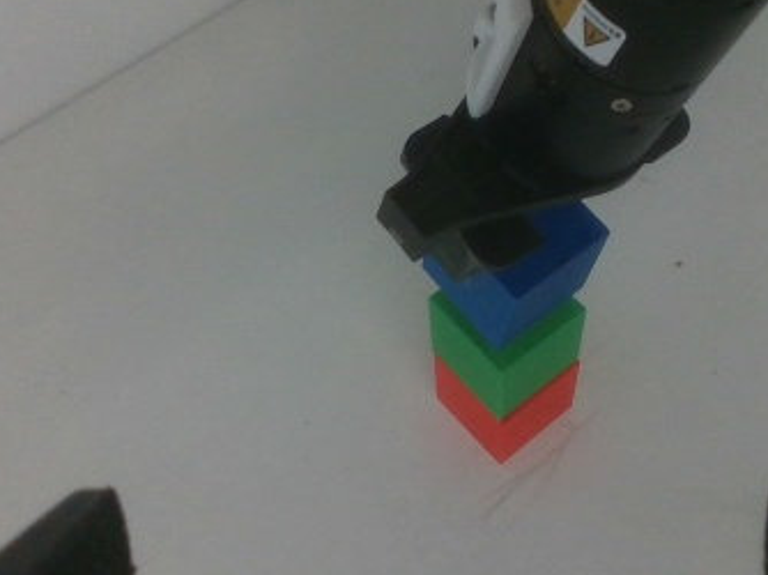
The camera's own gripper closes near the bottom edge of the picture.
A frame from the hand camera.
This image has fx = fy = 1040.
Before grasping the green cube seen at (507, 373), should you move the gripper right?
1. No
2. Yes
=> 2
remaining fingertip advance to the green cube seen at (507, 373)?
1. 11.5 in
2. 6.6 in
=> 1
